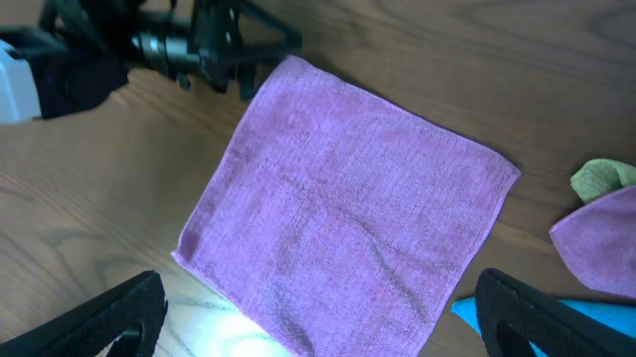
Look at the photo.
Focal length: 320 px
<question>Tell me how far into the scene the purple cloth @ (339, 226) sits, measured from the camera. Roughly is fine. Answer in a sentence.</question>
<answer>The purple cloth @ (339, 226) is at a depth of 14 inches.</answer>
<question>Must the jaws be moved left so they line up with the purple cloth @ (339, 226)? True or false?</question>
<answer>False.</answer>
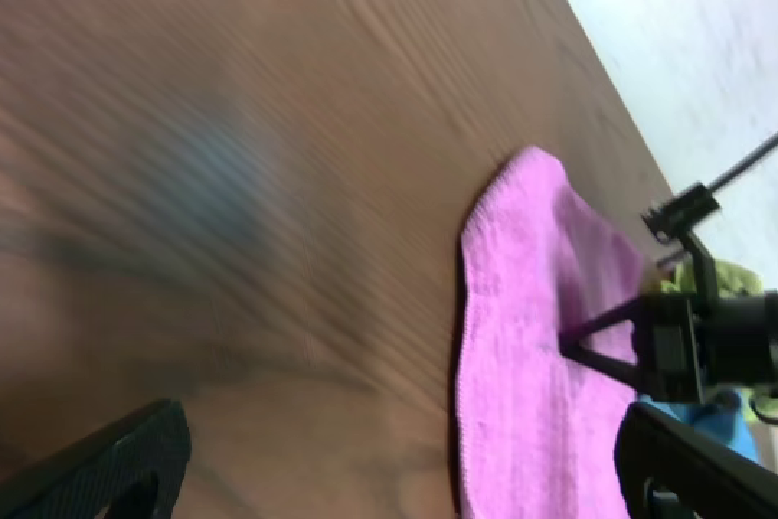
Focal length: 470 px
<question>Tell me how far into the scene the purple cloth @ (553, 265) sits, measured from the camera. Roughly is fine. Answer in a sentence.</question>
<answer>The purple cloth @ (553, 265) is at a depth of 15 inches.</answer>
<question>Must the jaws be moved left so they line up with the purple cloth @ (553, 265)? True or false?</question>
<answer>False.</answer>
